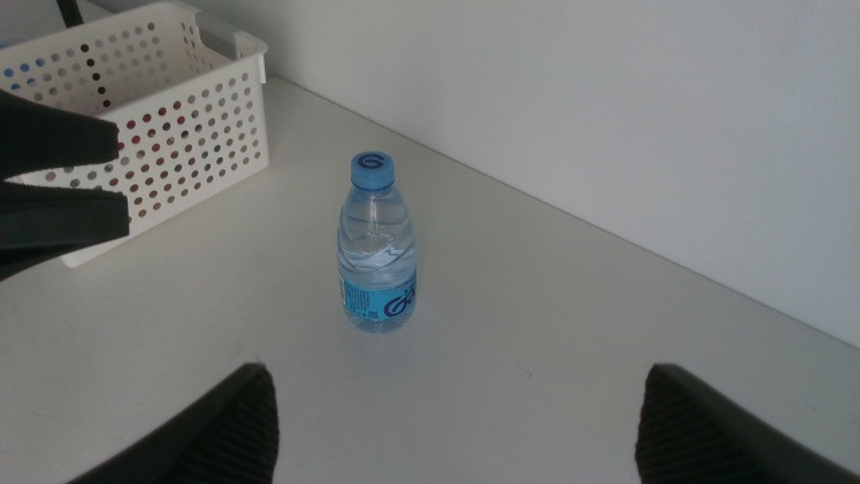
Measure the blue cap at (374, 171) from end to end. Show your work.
Real size ≈ 3.1 cm
Opposite edges: (351, 171), (393, 171)
Size in pixels = 393 − 351 = 42 px
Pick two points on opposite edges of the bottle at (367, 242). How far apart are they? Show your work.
Real size ≈ 6.2 cm
Opposite edges: (337, 242), (415, 242)
Size in pixels = 415 − 337 = 78 px
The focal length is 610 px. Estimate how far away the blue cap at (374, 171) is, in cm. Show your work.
Distance from the camera = focal length × real size / size in pixels = 610 × 3.1 / 42 = 45.0 cm
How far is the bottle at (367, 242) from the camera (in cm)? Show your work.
Distance from the camera = focal length × real size / size in pixels = 610 × 6.2 / 78 = 48.5 cm
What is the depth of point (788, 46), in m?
0.45
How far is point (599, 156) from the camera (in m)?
0.60
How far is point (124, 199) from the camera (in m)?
0.29
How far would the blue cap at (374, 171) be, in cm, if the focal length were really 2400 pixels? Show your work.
Distance from the camera = focal length × real size / size in pixels = 2400 × 3.1 / 42 = 177.1 cm
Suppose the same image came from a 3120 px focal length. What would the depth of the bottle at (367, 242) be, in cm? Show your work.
Distance from the camera = focal length × real size / size in pixels = 3120 × 6.2 / 78 = 248.0 cm
